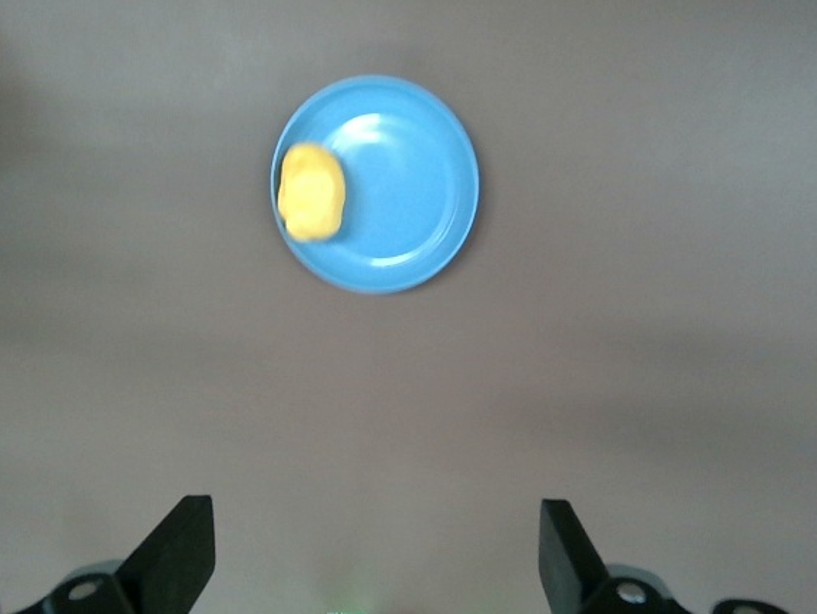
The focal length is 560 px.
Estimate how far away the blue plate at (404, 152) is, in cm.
53.1
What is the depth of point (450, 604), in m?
0.649
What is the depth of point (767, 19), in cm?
48.6
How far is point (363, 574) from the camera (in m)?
0.651
